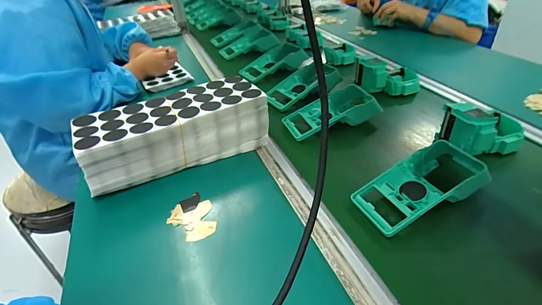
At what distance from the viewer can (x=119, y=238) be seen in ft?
1.456

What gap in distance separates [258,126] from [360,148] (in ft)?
0.612

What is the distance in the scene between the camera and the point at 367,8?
1149 mm

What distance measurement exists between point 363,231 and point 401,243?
5.2 cm

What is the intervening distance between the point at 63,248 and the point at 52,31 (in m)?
0.633

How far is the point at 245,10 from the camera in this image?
1558 millimetres

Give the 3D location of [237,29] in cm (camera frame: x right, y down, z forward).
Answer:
(-12.5, -45.3, 114.3)

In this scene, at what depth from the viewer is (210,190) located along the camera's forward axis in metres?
0.498

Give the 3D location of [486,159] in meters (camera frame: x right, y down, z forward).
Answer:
(0.358, 0.011, 0.515)

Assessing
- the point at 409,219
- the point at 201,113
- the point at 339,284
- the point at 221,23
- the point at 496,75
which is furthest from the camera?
the point at 221,23

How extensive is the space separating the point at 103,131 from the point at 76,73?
0.249 m

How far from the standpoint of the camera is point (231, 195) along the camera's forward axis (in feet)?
1.613

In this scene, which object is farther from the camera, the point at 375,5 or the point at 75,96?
the point at 375,5

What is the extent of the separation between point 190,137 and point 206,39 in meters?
0.815

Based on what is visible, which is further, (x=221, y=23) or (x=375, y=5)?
(x=221, y=23)

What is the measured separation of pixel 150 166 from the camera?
0.500 meters

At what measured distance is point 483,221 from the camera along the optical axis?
40.4 cm

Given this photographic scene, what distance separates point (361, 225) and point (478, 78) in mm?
722

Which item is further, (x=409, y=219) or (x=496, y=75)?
(x=496, y=75)

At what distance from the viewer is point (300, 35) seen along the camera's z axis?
1.035 metres

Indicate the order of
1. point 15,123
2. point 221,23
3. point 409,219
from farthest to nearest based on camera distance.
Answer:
point 221,23
point 15,123
point 409,219

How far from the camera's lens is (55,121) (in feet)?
2.215

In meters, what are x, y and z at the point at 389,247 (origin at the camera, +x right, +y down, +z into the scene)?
(0.151, 0.122, 0.397)
